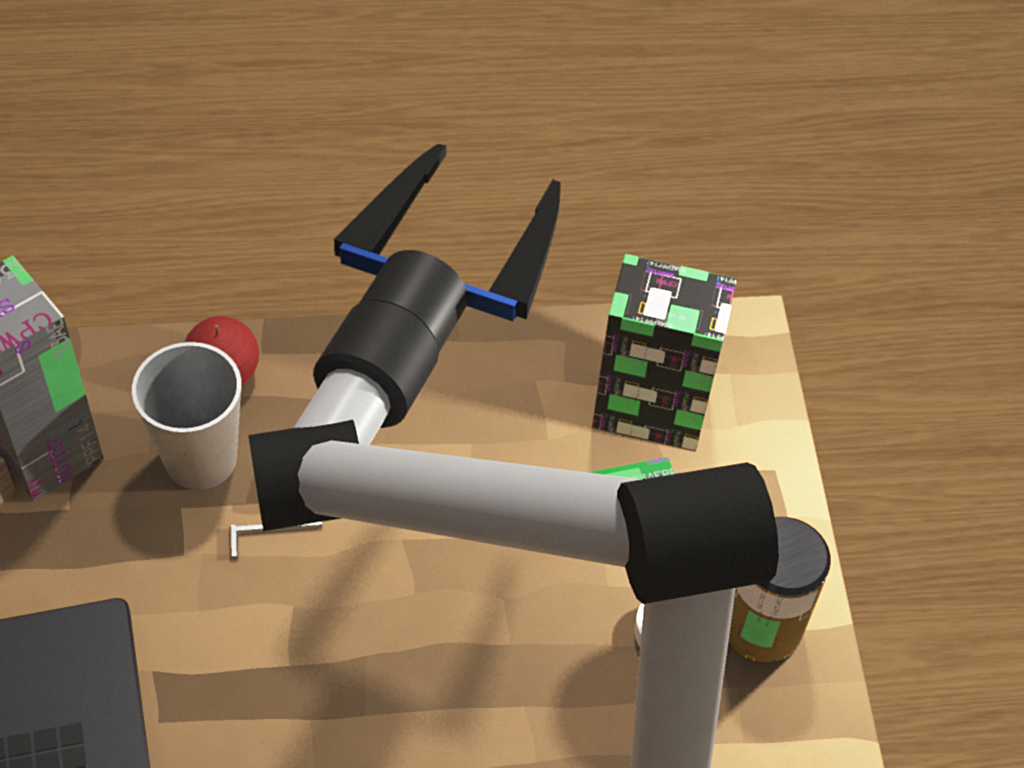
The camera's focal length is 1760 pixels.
Question: I want to know how far the hex key at (256, 529) is from the camera. Measure in centimeters. Just the number.
Answer: 142

Question: i need the depth for the cup at (191, 401)
Measure in centimeters. Just the number.
Answer: 144

Question: How far are the box at (661, 351) and the cup at (191, 401) from each other in centimeters? Just the number.
Answer: 39

Question: Estimate depth: the can at (783, 600). Measure in centimeters. Just the number.
Answer: 128

